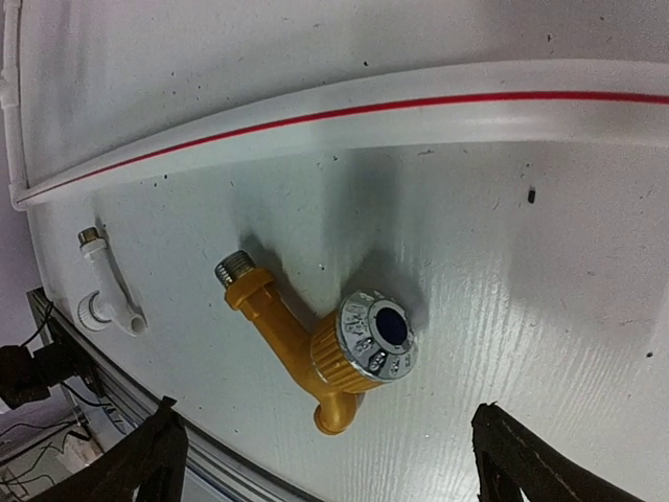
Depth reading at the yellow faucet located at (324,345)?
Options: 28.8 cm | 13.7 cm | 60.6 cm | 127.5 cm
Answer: 13.7 cm
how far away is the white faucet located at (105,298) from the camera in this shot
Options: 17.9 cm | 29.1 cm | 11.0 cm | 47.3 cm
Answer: 29.1 cm
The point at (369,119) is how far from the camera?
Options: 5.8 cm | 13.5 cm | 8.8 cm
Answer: 13.5 cm
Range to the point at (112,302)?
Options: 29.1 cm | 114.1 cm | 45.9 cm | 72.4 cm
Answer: 29.1 cm
